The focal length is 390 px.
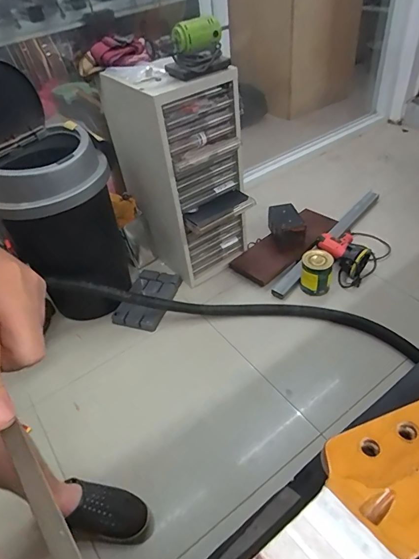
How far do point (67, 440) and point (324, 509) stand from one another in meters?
1.13

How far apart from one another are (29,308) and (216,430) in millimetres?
1021

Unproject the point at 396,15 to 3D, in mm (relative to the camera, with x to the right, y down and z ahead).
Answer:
(918, -1298, 1934)

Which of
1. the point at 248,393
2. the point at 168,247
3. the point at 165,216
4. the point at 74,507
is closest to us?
the point at 74,507

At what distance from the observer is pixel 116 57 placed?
1.20m

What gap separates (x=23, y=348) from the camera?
9.97 inches

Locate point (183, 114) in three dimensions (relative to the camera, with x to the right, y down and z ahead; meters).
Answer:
(-0.073, -0.459, 1.101)

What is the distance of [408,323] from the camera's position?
136.3cm

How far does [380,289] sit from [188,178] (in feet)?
2.65

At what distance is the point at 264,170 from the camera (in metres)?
2.11

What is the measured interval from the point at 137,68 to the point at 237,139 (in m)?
0.35

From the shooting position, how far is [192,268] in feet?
4.77

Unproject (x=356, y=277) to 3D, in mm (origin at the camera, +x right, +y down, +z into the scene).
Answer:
(531, -7, 1400)

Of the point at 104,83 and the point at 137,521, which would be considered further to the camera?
the point at 104,83

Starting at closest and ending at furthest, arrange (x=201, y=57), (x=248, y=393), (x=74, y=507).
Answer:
(x=74, y=507) → (x=201, y=57) → (x=248, y=393)

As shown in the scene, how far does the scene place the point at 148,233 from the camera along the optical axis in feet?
5.26

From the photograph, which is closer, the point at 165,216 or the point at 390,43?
the point at 165,216

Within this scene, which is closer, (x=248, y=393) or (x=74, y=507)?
(x=74, y=507)

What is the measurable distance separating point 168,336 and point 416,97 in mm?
2175

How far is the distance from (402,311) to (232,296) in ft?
2.04

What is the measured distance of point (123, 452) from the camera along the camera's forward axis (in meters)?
1.14

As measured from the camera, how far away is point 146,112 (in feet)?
3.62

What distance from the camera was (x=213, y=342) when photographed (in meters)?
1.32
